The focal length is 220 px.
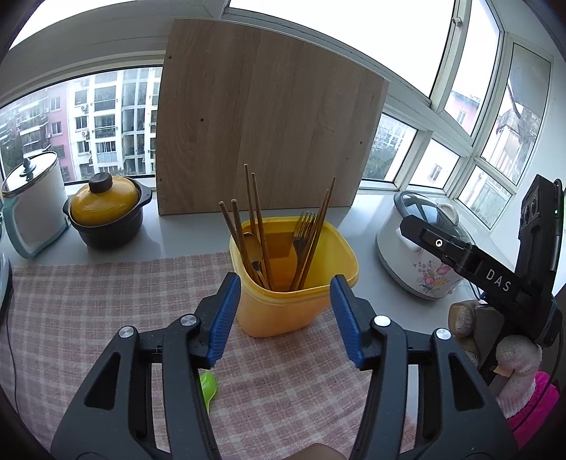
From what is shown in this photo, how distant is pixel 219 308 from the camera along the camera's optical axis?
8.8 centimetres

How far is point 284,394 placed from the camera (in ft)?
0.736

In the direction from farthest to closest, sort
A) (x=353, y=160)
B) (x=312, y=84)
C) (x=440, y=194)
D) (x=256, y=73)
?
1. (x=440, y=194)
2. (x=353, y=160)
3. (x=312, y=84)
4. (x=256, y=73)

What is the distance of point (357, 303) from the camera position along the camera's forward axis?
0.289ft

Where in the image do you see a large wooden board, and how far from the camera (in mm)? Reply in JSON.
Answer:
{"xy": [262, 120], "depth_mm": 412}

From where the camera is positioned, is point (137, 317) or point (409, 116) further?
point (409, 116)

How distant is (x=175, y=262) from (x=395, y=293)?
1.484 ft

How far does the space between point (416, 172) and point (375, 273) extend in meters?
0.824

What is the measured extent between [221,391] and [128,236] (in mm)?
311

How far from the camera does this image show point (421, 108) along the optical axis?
603 millimetres

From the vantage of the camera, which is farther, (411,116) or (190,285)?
(411,116)

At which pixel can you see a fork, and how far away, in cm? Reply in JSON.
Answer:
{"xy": [305, 226], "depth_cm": 30.0}

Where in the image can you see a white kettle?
[32,202]

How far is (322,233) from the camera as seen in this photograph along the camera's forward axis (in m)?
0.307

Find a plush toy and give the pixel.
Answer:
(517, 372)

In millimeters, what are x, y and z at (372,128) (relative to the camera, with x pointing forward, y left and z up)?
(539, -251, 267)

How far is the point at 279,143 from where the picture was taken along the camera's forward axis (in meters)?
0.459

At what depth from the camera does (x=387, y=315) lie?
36.8 centimetres

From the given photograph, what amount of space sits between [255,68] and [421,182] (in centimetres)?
112.8

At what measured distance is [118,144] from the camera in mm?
403

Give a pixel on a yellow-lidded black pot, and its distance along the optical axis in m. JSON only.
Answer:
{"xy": [106, 212], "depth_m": 0.275}

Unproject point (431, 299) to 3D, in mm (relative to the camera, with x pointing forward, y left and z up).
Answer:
(396, -339, -174)

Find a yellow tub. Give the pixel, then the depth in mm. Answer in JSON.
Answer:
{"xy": [294, 304], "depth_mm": 211}
